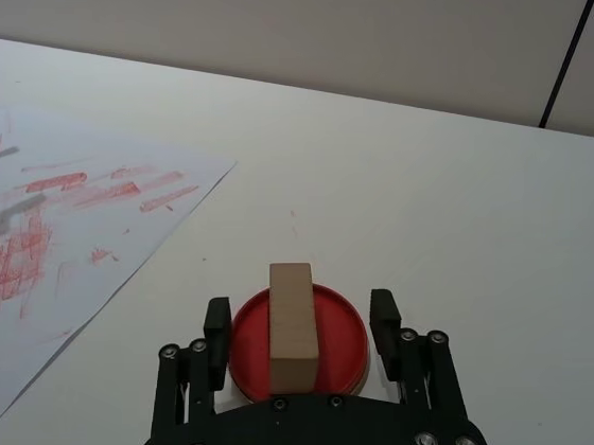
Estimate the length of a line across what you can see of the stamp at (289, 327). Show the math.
Physical size ≈ 1.7 cm
Endpoints: (270, 328), (316, 327)
Size in the image = sqrt((316 - 270)^2 + (328 - 327)^2) = 46 px
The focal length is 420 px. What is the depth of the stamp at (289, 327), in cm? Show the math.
Distance from the camera = focal length * physical size / size in the image = 420 * 1.7 / 46 = 15.5 cm
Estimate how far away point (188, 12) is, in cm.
39.8
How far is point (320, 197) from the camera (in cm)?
27.6
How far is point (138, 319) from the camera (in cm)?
21.1
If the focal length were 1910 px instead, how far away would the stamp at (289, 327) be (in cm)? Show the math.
Distance from the camera = focal length * physical size / size in the image = 1910 * 1.7 / 46 = 70.6 cm
